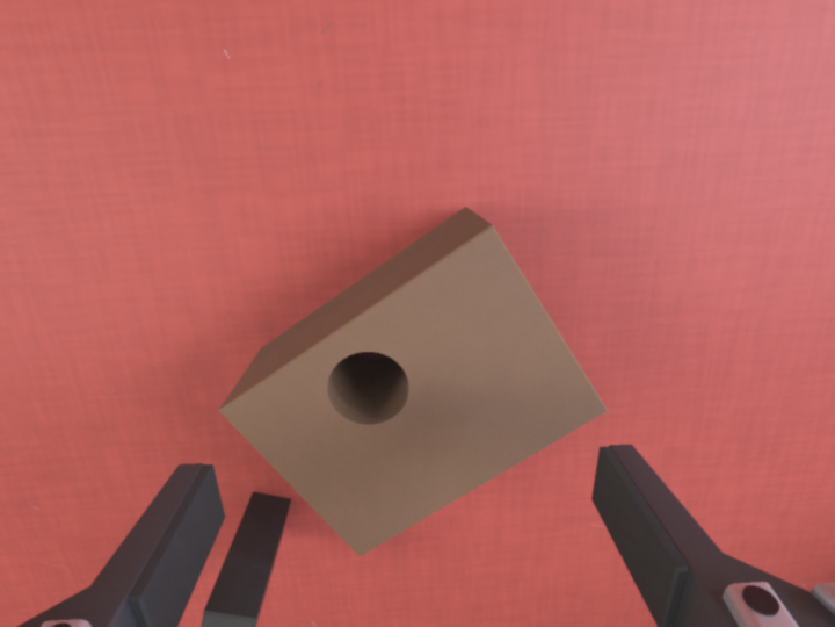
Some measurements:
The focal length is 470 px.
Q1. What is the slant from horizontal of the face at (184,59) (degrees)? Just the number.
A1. 0

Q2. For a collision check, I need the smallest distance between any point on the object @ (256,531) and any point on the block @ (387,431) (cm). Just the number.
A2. 3.8

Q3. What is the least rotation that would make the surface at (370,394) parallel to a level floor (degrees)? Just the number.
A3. 90

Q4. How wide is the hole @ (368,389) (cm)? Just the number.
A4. 2.6

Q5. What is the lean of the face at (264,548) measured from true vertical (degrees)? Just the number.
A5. 0

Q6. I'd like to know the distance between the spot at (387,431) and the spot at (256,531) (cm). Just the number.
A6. 9.0

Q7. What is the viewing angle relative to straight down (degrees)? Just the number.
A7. 19

